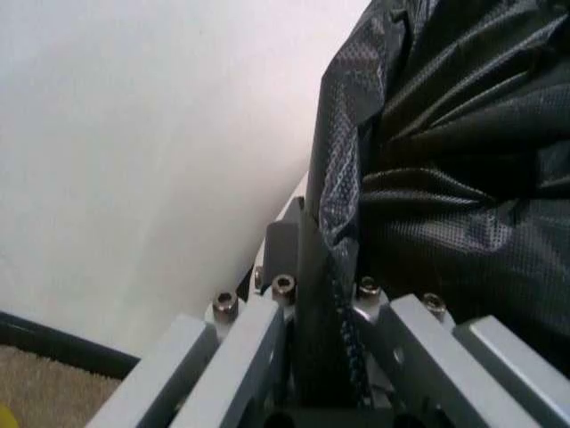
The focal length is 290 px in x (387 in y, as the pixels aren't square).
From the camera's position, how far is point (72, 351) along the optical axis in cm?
43.7

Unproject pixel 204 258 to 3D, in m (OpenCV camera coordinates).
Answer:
(-0.108, 0.043, 0.390)

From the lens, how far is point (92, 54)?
252 millimetres

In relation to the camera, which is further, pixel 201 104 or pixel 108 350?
pixel 108 350

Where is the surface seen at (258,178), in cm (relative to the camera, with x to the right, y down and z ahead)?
(-3.0, -3.2, 34.2)

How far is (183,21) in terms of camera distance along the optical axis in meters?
0.25

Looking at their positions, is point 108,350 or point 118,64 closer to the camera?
point 118,64

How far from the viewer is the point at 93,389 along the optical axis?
1.495ft

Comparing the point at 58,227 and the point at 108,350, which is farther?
the point at 108,350

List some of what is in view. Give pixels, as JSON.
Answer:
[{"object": "bag", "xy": [463, 178]}]

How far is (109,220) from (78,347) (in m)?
0.21

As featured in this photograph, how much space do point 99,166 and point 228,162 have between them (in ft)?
0.44

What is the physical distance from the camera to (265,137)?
31.8 cm

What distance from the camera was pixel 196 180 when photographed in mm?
329

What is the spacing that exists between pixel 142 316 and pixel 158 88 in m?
0.27

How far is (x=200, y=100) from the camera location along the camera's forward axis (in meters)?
0.29

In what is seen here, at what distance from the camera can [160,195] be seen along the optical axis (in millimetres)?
331

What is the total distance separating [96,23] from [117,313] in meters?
0.30
